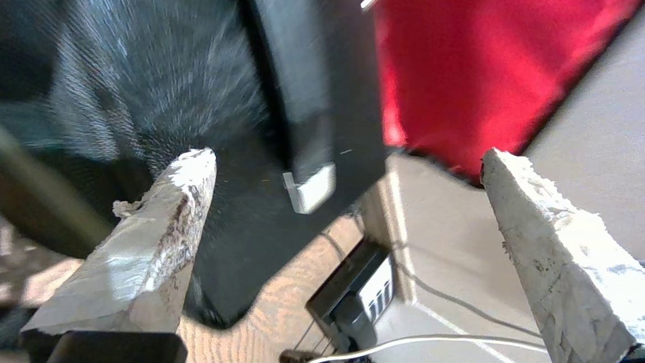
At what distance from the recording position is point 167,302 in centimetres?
8.0

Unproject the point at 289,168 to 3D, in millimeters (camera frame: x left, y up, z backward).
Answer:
(18, 7, -194)

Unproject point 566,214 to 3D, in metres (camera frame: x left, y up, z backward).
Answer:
(-0.062, -0.008, -0.091)

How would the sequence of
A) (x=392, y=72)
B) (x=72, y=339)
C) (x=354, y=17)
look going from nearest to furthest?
(x=72, y=339), (x=354, y=17), (x=392, y=72)

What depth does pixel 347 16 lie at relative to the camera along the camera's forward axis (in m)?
0.192

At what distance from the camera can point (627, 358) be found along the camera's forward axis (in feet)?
0.209

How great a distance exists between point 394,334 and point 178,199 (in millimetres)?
711

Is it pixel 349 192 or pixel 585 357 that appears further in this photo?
pixel 349 192

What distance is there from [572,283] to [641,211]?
28.0 cm

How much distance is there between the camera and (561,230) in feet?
0.280

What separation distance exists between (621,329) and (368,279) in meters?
0.531

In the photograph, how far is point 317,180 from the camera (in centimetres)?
21.4

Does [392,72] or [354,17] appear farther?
[392,72]

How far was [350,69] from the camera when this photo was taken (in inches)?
8.20

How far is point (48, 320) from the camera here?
0.205 feet

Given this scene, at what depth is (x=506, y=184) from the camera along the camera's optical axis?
4.25 inches
